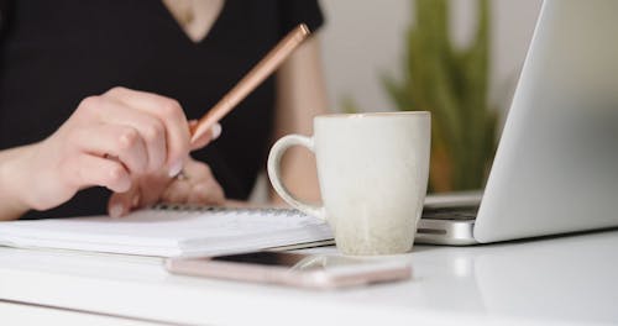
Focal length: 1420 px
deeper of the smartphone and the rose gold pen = the rose gold pen
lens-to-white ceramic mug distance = 906 mm
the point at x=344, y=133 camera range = 903 mm
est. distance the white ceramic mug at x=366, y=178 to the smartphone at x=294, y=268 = 112 mm
